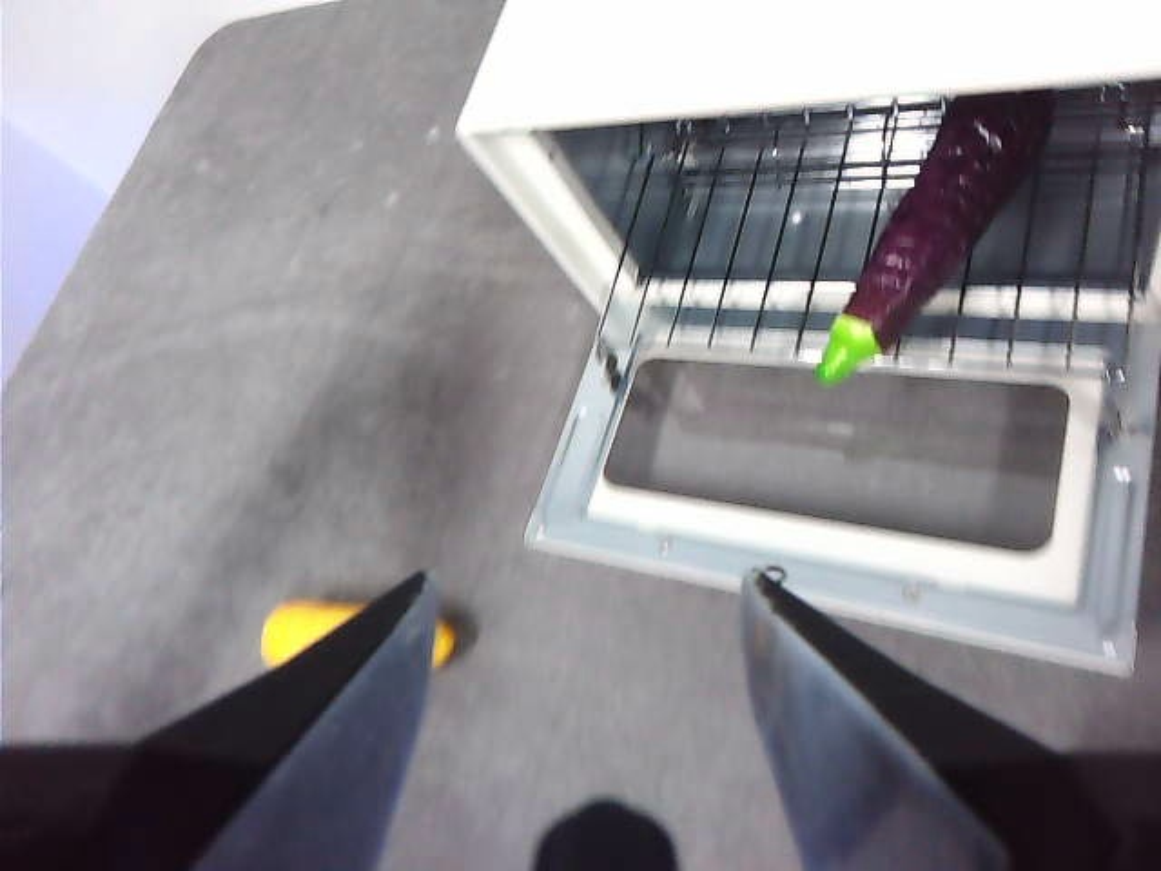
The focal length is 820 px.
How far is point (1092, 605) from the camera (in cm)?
33.3
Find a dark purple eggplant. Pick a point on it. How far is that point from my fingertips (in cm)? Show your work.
Where the fingertips would meet: at (594, 590), depth ≈ 13.4 cm
Dark purple eggplant: at (944, 211), depth ≈ 34.6 cm
Ahead = object depth - fingertip depth = 34.6 - 13.4 = 21.2 cm
Right of the fingertips ≈ 14.7 cm
Down from the fingertips ≈ -11.9 cm
Distance = √(ahead² + right² + down²) = √(21.2² + 14.7² + (-11.9)²) = 28.4 cm
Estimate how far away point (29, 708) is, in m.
0.616
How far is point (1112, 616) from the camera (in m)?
0.328
